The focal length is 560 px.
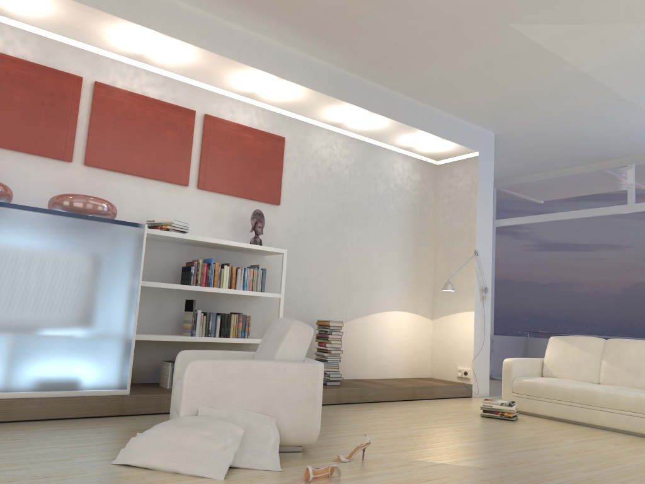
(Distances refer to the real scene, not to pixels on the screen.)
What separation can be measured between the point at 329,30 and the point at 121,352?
345cm

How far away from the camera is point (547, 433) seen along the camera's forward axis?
4866mm

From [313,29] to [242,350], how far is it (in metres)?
3.32

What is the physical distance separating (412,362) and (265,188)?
3.15 meters

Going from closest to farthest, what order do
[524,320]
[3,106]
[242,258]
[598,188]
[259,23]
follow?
[3,106] < [259,23] < [242,258] < [598,188] < [524,320]

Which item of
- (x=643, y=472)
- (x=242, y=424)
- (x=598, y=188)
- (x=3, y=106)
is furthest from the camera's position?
(x=598, y=188)

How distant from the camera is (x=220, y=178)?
5.87m

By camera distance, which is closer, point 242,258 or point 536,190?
point 242,258

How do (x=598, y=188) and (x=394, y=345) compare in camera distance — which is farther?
(x=598, y=188)

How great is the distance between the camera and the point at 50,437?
360cm

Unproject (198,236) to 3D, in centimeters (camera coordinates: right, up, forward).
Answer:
(-127, 6, 571)

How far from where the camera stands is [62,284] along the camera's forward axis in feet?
14.0

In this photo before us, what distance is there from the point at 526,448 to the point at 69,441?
3.22 meters

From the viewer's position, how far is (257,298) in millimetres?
6089

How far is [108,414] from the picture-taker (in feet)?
14.3

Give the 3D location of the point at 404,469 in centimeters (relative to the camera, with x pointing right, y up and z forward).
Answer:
(49, -137, 336)

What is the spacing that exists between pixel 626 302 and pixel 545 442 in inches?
382

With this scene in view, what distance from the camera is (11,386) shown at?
4.00 m

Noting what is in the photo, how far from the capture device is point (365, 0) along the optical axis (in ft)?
15.7

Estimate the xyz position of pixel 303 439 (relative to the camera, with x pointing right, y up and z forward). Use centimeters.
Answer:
(-12, -125, 355)

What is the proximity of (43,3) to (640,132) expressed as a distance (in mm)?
7114

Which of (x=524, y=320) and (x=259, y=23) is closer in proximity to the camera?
(x=259, y=23)

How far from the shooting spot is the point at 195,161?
5.75 meters
